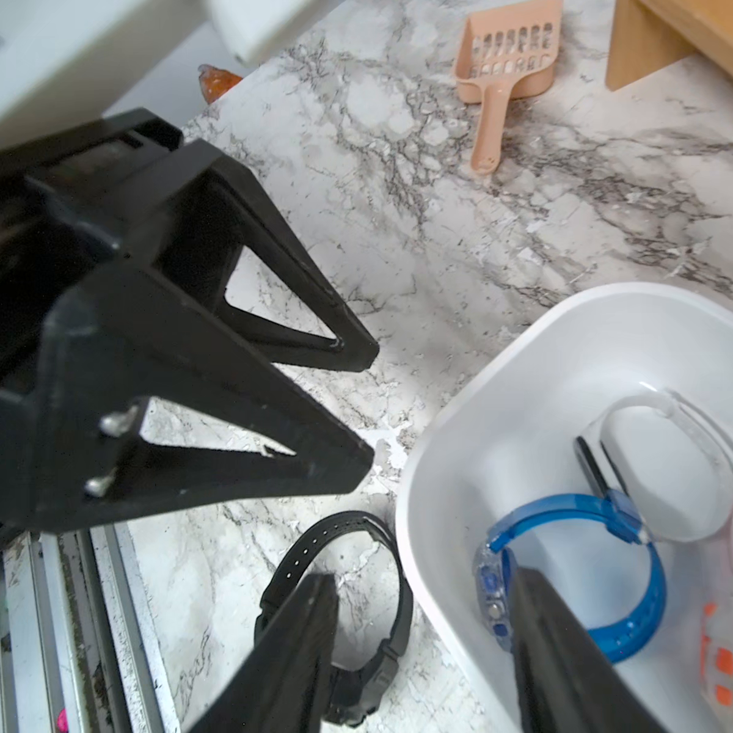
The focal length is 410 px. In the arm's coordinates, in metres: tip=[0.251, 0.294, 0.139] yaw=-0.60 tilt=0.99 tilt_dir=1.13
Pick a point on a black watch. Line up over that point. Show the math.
Black watch: pixel (292, 563)
Spot straight below the gripper: (454, 603)
Gap right in the image ≈ -0.093 m
Gap up in the image ≈ 0.017 m
Image right, in the arm's axes = (cos(yaw), sin(yaw)) = (cos(-0.60), sin(-0.60)) = (0.825, -0.565)
Image up, in the arm's axes = (-sin(yaw), cos(yaw)) = (0.565, 0.825)
Move = gap right * image right + gap up * image up = -0.093 * (0.825, -0.565) + 0.017 * (0.565, 0.825) = (-0.067, 0.067) m
Target = tip + move = (0.251, 0.294) + (-0.067, 0.067) = (0.184, 0.361) m
Distance to move = sqrt((-0.067)^2 + 0.067^2) = 0.095 m
Already lined up (within 0.02 m)? 0.095 >= 0.02, so no
